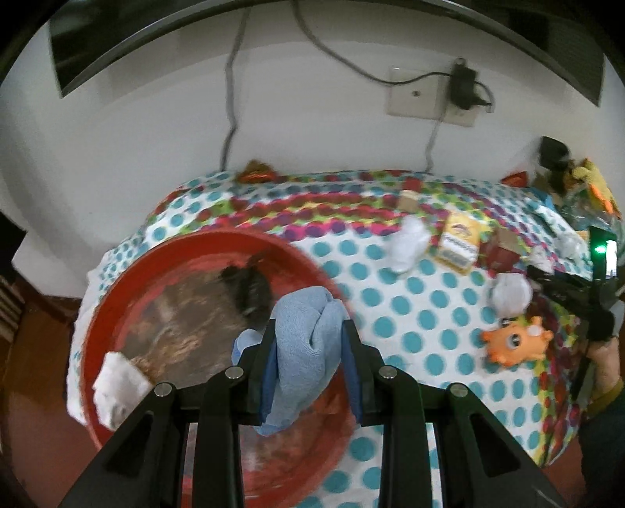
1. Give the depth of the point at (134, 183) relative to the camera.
Estimated at 0.402 meters.
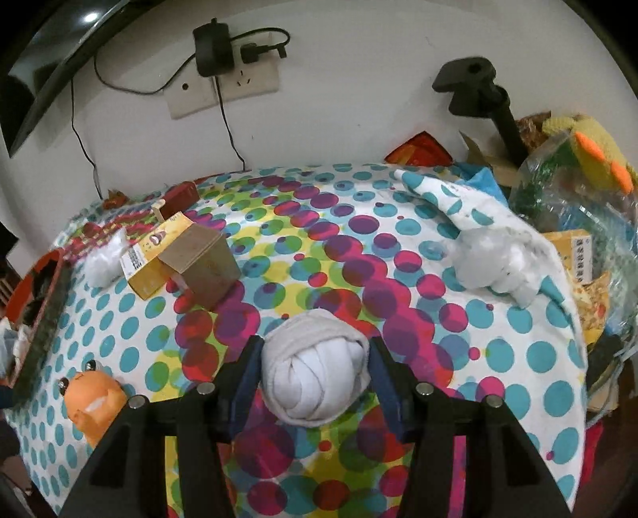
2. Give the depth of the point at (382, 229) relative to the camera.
Estimated at 0.212 meters.
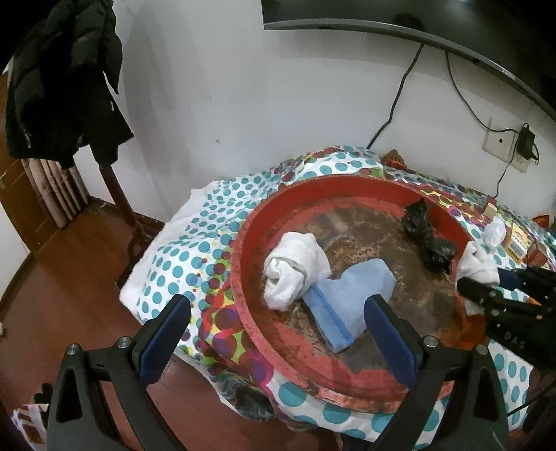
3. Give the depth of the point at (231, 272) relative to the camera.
Estimated at 0.196 meters.
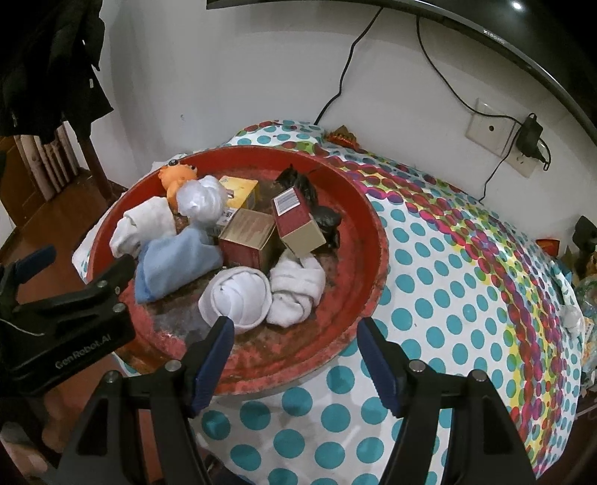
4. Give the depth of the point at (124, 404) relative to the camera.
Estimated at 0.051 meters.
